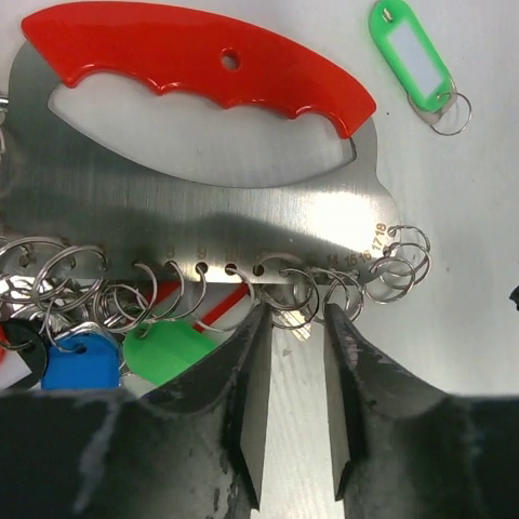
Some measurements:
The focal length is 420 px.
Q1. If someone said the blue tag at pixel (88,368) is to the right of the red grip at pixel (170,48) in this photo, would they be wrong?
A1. yes

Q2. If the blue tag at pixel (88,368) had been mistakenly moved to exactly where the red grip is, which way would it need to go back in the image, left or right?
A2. left

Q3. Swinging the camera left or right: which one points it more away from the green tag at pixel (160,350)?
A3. right

